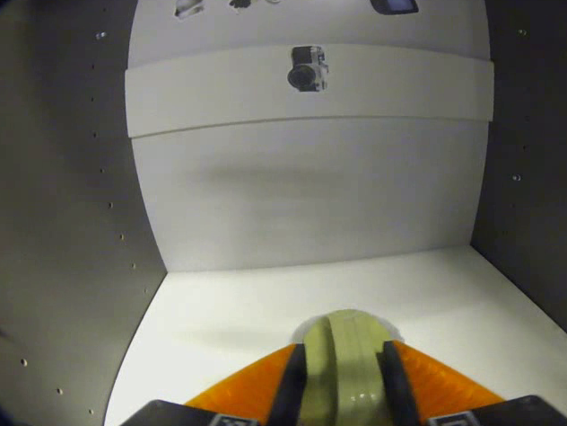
how far apart the white cabinet at pixel (308, 200) and the shelf at pixel (308, 97)
Tell me briefly.
=> Looks like 110 mm.
Camera distance of the shelf at pixel (308, 97)? Tell me briefly.
=> Roughly 227 mm.
Say how much deeper the white cabinet at pixel (308, 200) sits than point (202, 66). Tell me briefly.
=> The white cabinet at pixel (308, 200) is 59 mm farther back.
Is point (428, 326) out past 400 mm from the camera?
=> nope
If I'm looking through this camera, how far away is point (239, 36)? Tell me briefly.
=> About 202 mm from the camera.
